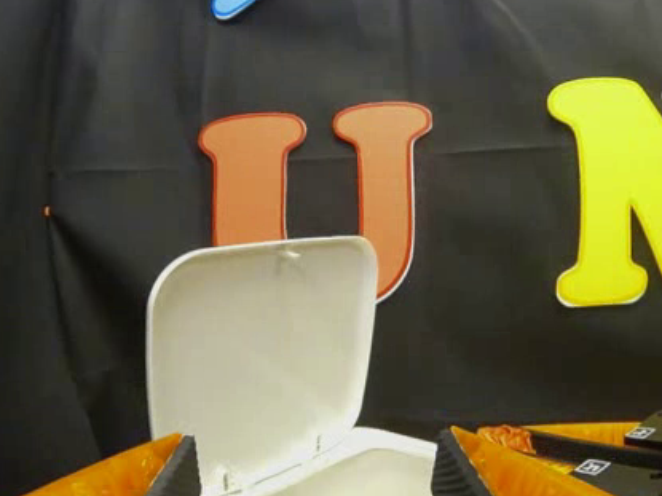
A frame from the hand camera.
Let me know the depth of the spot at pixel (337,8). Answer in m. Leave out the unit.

0.64

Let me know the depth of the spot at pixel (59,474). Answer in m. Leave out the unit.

0.62

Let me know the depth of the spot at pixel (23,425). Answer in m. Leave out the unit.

0.59

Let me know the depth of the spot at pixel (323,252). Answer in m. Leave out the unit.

0.32

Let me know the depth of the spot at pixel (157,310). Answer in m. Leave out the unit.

0.23

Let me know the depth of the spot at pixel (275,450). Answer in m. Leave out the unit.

0.33

